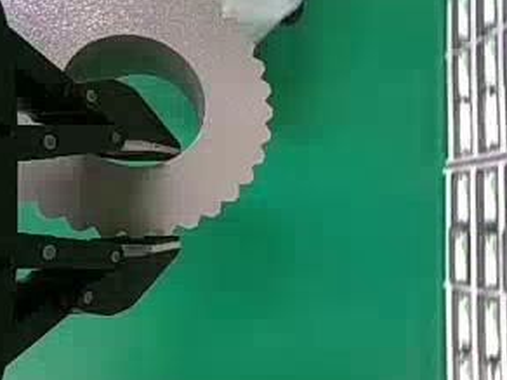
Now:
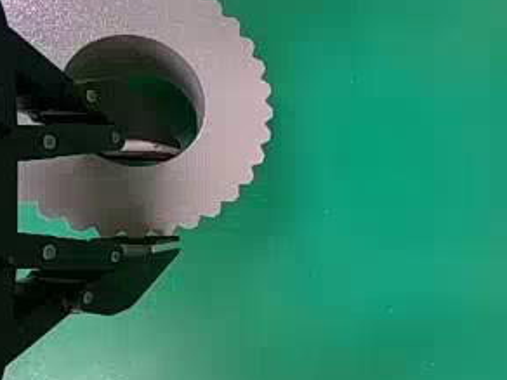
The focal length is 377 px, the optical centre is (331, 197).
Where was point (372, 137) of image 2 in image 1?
[198, 320]
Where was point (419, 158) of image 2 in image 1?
[233, 336]
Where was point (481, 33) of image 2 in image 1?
[308, 244]
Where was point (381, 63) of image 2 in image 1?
[218, 265]
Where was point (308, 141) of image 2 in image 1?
[145, 321]
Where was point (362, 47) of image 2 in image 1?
[205, 254]
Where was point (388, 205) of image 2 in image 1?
[199, 370]
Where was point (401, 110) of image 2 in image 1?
[227, 300]
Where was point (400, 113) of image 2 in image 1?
[225, 302]
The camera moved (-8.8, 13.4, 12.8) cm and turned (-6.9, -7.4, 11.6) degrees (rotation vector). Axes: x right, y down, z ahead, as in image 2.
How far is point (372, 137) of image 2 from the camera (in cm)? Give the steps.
In image 1: (198, 320)
Lens distortion: small
Corrected for the turn = (198, 320) rotated by (6.9, 7.4, -11.6) degrees = (275, 286)
Shift in y = 286 − 137 = 149 px
Pixels from centre = 286 − 197 = 89 px
Depth = (focal length × move down − pixels from centre × move ahead) / shift = (377 × 13.4 − 89 × 12.8) / 149 = (5051.8 − 1139.2) / 149 = 3912.6 / 149 = 26.3 cm
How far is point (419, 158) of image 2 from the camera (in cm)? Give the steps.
In image 1: (233, 336)
Lens distortion: small
Corrected for the turn = (233, 336) rotated by (6.9, 7.4, -11.6) degrees = (310, 295)
Shift in y = 295 − 158 = 137 px
Pixels from centre = 295 − 197 = 98 px
Depth = (focal length × move down − pixels from centre × move ahead) / shift = (377 × 13.4 − 98 × 12.8) / 137 = (5051.8 − 1254.4) / 137 = 3797.4 / 137 = 27.7 cm
